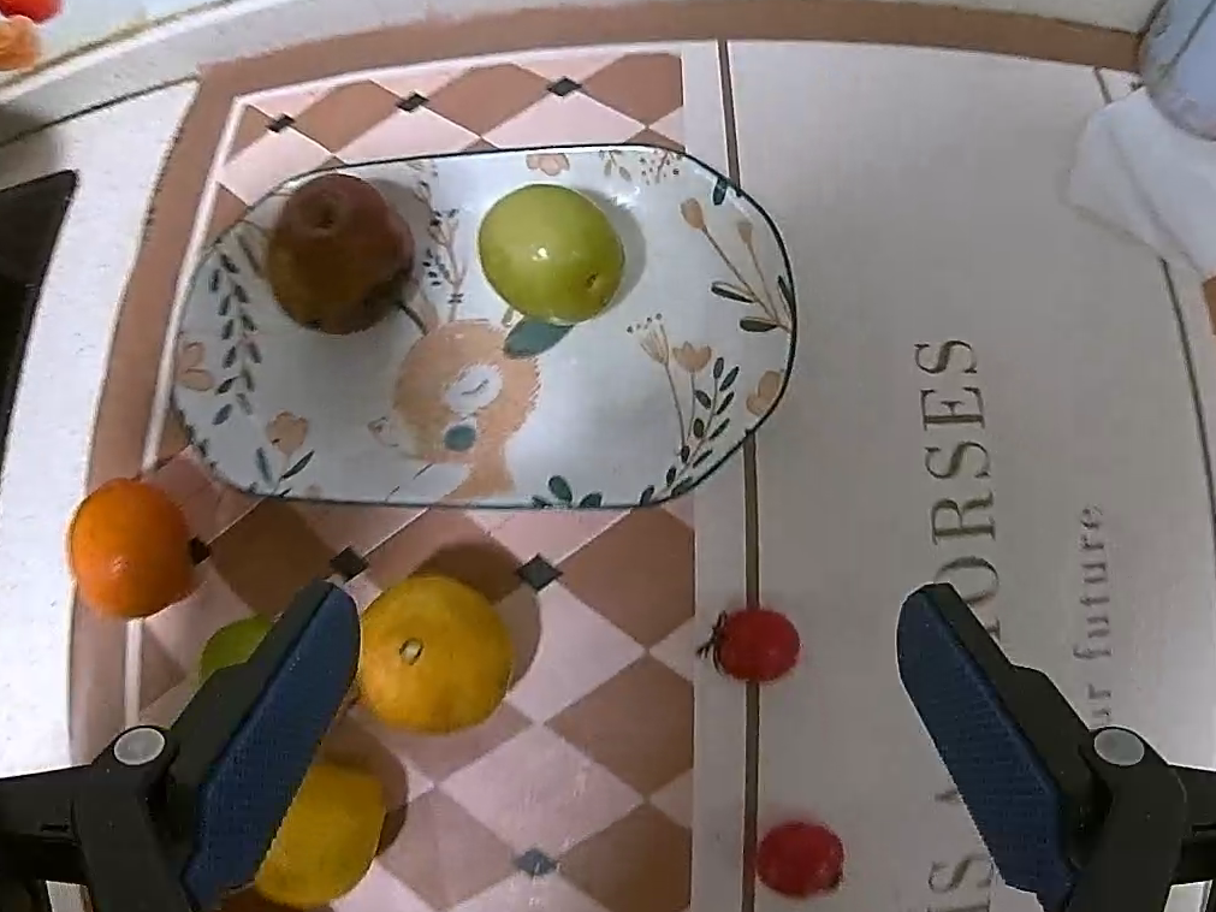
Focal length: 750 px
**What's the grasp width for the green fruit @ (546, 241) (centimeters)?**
Roughly 5.9 cm

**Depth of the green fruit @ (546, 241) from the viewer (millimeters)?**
Roughly 274 mm

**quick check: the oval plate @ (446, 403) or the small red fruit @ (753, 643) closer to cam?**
The small red fruit

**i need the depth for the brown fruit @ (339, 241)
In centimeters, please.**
Roughly 27.4 cm

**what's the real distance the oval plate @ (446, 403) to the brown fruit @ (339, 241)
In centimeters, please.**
Roughly 8.1 cm

